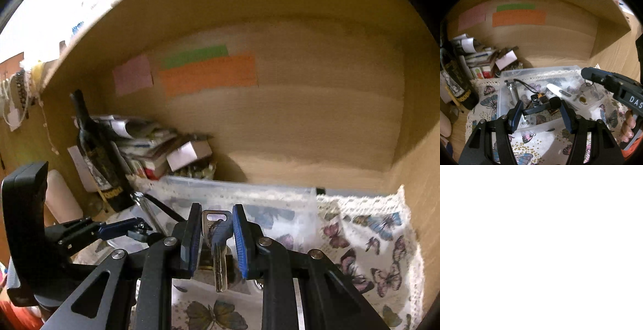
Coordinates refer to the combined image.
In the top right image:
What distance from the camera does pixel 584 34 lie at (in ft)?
1.007

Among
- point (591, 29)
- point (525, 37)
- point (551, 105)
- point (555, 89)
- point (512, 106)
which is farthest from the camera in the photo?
point (591, 29)

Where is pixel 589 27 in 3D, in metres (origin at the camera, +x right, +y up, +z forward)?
(0.255, 0.291, 0.277)

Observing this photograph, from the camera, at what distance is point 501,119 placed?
6.9 cm

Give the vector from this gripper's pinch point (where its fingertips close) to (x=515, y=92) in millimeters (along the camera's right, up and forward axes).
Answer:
(-46, 16, 0)

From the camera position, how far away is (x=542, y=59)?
1.152ft

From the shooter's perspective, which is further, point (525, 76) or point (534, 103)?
point (525, 76)

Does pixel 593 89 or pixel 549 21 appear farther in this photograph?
pixel 593 89

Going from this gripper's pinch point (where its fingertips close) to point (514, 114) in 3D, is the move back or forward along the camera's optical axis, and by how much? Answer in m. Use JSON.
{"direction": "back", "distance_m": 0.050}

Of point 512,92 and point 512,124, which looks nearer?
point 512,124

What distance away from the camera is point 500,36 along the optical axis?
0.228 metres

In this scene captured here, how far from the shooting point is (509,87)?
119mm

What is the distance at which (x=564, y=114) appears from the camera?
0.092 meters

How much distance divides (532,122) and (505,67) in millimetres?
197

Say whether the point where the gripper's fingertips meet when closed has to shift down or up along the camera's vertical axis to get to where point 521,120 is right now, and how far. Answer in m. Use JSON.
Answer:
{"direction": "down", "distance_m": 0.045}

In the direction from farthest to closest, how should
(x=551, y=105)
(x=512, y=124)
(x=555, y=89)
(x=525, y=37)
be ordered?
(x=525, y=37)
(x=555, y=89)
(x=551, y=105)
(x=512, y=124)

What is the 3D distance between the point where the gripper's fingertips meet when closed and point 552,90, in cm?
11.8

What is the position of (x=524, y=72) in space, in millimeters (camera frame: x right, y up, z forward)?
(-51, 29, 223)

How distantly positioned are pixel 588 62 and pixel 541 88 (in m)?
0.382

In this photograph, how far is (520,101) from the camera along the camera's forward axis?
0.113 m

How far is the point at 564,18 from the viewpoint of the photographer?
23.8 cm

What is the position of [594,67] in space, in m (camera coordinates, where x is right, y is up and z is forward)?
(0.314, 0.087, 0.382)

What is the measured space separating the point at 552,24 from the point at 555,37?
2.40 inches

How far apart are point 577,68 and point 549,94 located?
140mm

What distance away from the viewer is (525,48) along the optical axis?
29.4 centimetres

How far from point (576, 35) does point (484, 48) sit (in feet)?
1.317

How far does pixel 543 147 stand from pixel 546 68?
0.213 meters
